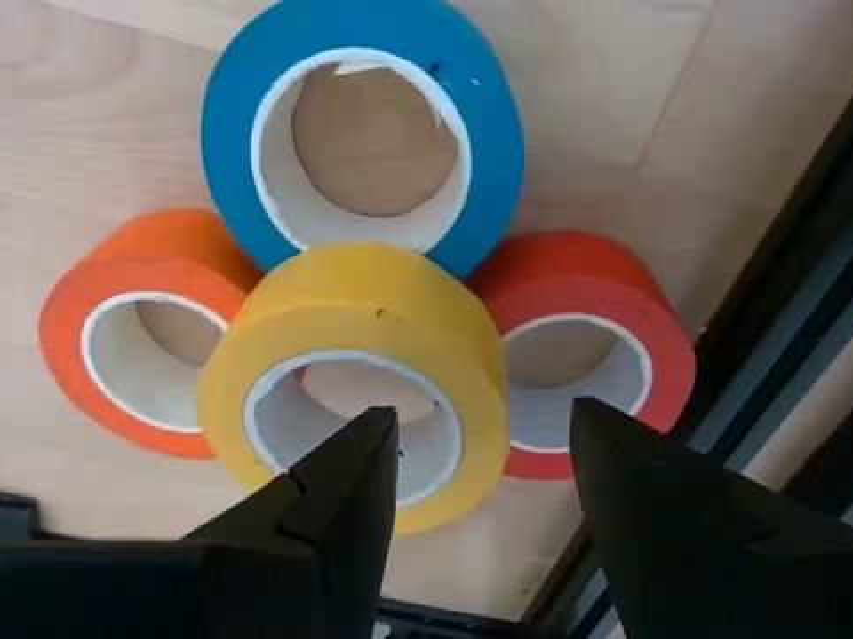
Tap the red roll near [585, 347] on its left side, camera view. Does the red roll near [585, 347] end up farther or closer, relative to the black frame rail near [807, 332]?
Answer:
Closer
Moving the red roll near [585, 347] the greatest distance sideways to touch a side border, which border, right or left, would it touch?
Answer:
Left
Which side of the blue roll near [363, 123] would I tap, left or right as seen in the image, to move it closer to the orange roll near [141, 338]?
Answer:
Right
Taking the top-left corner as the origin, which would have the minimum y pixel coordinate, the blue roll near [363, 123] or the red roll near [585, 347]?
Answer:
The blue roll
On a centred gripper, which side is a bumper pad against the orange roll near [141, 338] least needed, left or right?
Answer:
Right
